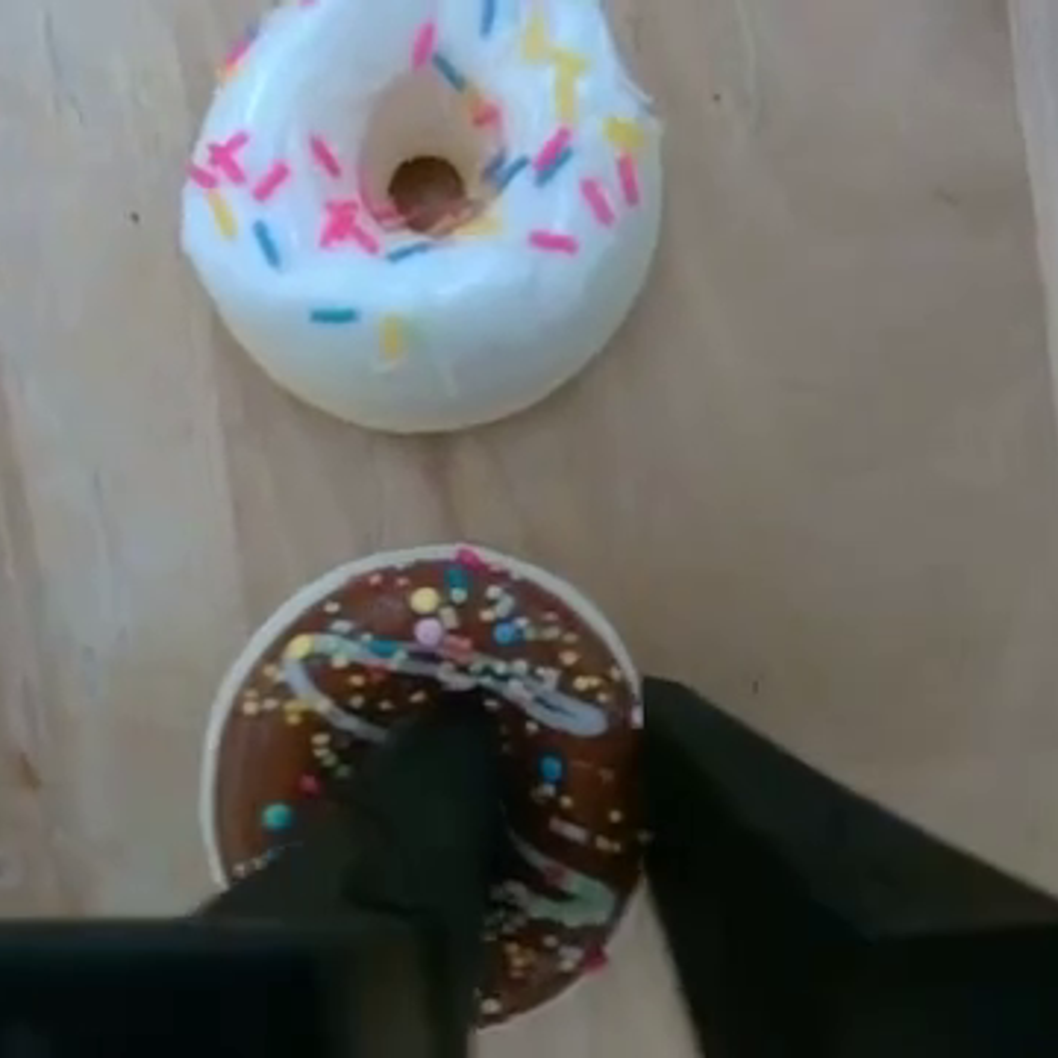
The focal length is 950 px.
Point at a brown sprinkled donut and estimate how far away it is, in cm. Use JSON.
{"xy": [583, 789], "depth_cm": 9.3}
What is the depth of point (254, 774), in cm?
9.6
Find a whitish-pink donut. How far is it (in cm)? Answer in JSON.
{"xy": [418, 207], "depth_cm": 9.9}
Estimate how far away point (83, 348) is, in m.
0.11
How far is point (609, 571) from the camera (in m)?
0.11
